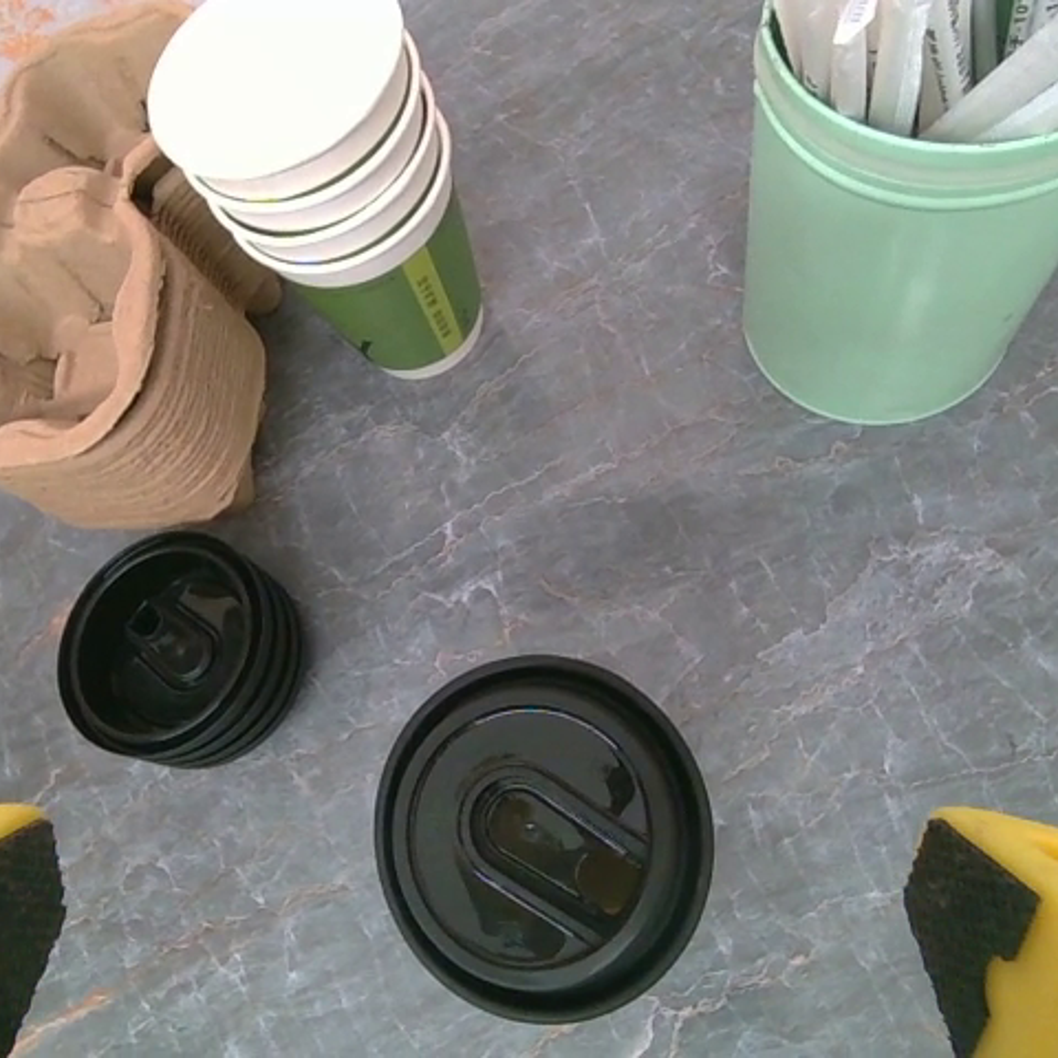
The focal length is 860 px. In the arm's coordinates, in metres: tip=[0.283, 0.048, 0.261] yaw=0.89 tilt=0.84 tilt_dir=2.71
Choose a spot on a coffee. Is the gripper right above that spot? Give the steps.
Coffee: pixel (541, 829)
Where the gripper would land: (622, 844)
Error right in the picture: about -0.020 m
Error up in the picture: about 0.003 m
Picture right, in the arm's axes = (cos(yaw), sin(yaw)) = (cos(0.89), sin(0.89)) = (0.629, 0.777)
Picture up, in the arm's axes = (-sin(yaw), cos(yaw)) = (-0.777, 0.629)
Move = error right * picture right + error up * picture up = -0.020 * (0.629, 0.777) + 0.003 * (-0.777, 0.629) = (-0.015, -0.014) m
Target = tip + move = (0.283, 0.048) + (-0.015, -0.014) = (0.268, 0.034) m
Distance to move = sqrt((-0.015)^2 + (-0.014)^2) = 0.021 m
Lined up (within 0.02 m)? 0.021 >= 0.02, so no
